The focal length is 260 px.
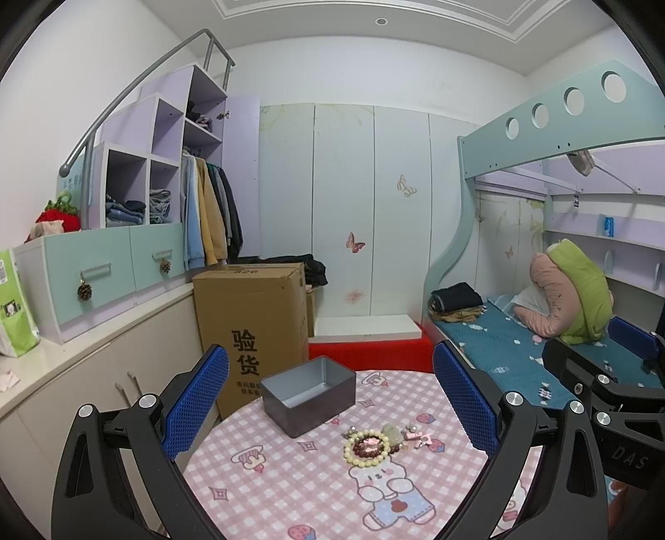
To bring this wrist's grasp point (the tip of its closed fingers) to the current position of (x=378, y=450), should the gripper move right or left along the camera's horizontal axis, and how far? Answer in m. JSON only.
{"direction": "right", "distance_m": 0.072}

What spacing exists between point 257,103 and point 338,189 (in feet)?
2.723

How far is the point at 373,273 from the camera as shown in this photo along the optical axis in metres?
1.692

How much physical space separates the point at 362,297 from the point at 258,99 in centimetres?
154.2

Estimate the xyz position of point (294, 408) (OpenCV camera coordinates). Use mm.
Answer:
(-48, 190, 334)

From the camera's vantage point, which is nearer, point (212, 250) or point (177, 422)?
point (177, 422)

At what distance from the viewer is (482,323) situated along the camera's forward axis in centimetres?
138.9

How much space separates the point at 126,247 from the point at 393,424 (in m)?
0.939

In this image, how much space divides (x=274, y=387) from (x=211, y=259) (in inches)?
34.52

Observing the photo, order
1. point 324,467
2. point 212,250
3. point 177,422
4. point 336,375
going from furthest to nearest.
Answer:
point 212,250 → point 336,375 → point 324,467 → point 177,422

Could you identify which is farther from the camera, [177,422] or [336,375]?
[336,375]

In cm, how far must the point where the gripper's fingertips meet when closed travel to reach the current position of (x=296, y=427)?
29.1

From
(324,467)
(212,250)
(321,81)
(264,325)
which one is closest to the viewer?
(324,467)

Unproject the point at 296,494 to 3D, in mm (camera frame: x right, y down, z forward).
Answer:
(-40, 275, 236)

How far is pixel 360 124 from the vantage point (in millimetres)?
1494

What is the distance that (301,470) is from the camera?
279 mm

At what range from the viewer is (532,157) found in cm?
78.2

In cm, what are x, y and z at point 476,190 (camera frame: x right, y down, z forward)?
(106.2, -62.1, 155.2)

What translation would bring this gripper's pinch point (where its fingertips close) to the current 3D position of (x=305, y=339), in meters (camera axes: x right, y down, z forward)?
(-0.111, 0.279, 1.115)

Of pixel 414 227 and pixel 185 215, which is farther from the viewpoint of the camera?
pixel 414 227

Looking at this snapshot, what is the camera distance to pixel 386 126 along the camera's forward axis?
149.4 cm

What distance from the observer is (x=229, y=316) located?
99.0 cm

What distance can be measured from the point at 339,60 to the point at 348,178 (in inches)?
38.07

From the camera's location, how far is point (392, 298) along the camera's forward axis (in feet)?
5.652

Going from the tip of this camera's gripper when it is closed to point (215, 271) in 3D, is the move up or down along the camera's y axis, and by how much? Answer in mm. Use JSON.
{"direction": "up", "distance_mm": 56}

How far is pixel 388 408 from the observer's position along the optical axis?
1.341 ft

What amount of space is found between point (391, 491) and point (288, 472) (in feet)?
0.461
